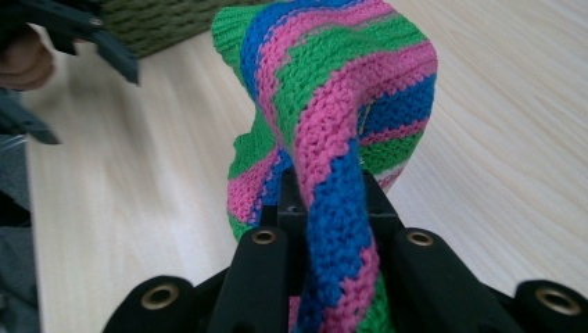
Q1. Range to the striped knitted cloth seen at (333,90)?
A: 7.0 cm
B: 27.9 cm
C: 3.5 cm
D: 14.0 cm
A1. A: 7.0 cm

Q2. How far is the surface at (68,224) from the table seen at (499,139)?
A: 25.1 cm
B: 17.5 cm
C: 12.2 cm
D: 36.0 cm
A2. D: 36.0 cm

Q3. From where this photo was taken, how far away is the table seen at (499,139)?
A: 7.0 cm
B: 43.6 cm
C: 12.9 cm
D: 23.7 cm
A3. D: 23.7 cm

